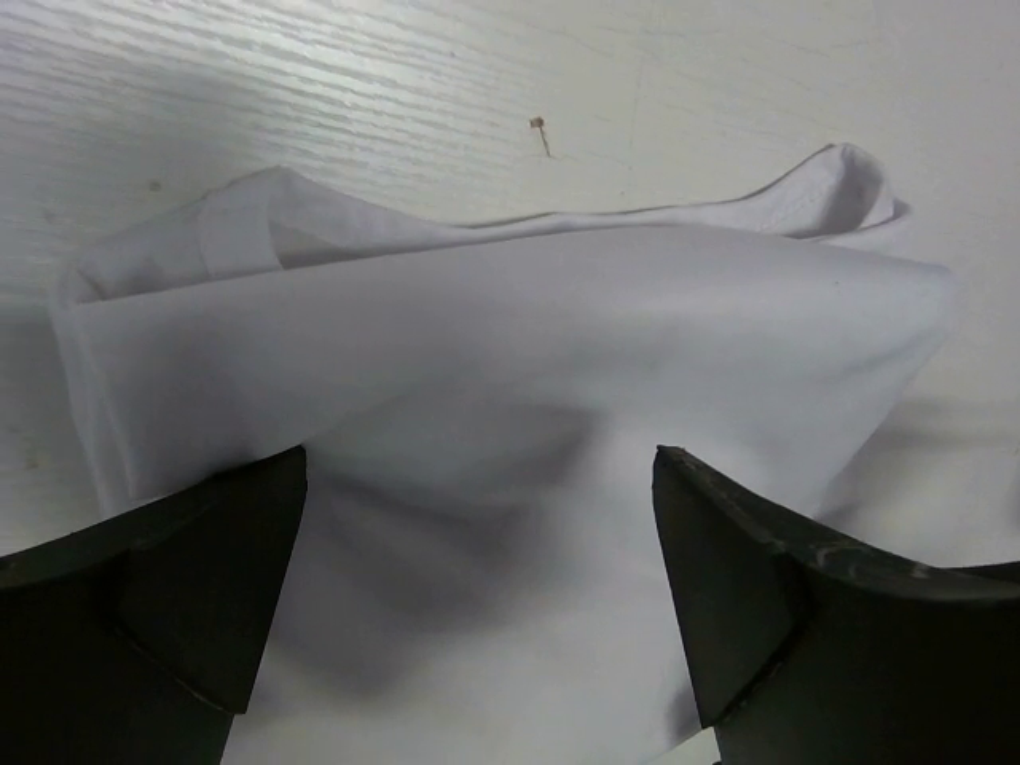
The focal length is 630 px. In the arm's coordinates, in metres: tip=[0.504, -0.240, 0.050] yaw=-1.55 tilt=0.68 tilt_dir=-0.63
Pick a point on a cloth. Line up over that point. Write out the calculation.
Cloth: at (480, 383)
Going straight down, the gripper lands at: (451, 433)
Gap right in the image ≈ 0.007 m
Gap up in the image ≈ 0.013 m
Image right, in the arm's axes = (cos(yaw), sin(yaw)) = (cos(-1.55), sin(-1.55)) = (0.021, -1.000)
Image up, in the arm's axes = (-sin(yaw), cos(yaw)) = (1.000, 0.021)
Move = gap right × image right + gap up × image up = 0.007 × (0.021, -1.000) + 0.013 × (1.000, 0.021) = (0.013, -0.007) m
New position = tip + move = (0.504, -0.240) + (0.013, -0.007) = (0.517, -0.247) m
Distance to move = √(0.013² + (-0.007)²) = 0.015 m
Lined up already (within 0.02 m)? 0.015 < 0.02, so yes
